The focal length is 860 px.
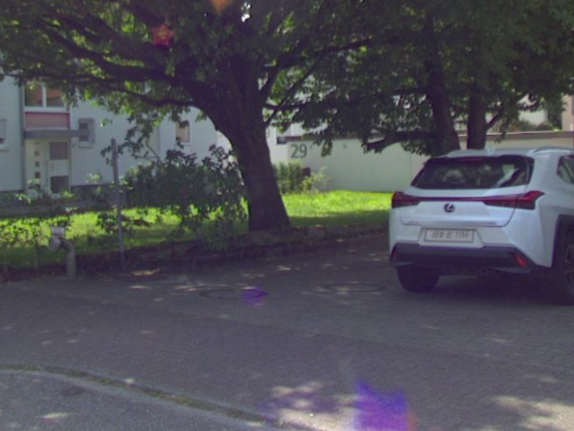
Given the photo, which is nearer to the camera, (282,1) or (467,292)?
(467,292)

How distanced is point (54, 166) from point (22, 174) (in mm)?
1504

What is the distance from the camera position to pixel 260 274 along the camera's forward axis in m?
11.6

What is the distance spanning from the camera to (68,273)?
425 inches

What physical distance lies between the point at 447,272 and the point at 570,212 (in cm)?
129

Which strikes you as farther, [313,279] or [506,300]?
[313,279]

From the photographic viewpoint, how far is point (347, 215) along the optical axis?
2477 cm

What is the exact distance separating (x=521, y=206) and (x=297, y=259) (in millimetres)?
6009

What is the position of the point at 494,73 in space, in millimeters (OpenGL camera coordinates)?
(4396, 2972, -18820)

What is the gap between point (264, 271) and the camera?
12.1 metres

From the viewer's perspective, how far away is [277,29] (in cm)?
1366

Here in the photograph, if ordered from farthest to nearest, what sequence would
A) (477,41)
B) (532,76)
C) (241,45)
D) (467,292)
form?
(532,76) → (477,41) → (241,45) → (467,292)

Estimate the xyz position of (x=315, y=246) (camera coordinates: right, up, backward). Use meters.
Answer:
(0.45, -0.48, -14.28)

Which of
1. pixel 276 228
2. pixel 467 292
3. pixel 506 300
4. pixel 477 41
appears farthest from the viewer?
pixel 477 41

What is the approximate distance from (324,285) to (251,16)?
204 inches

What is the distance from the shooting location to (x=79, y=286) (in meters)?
10.1

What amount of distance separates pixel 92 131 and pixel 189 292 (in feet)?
76.3

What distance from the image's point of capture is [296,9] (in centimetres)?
1225

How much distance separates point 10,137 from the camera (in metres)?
28.7

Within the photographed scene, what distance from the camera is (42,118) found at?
98.0 feet

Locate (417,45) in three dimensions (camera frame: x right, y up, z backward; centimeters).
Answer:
(284, 362, -1898)

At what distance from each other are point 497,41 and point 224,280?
392 inches

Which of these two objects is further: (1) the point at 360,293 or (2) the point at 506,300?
(1) the point at 360,293
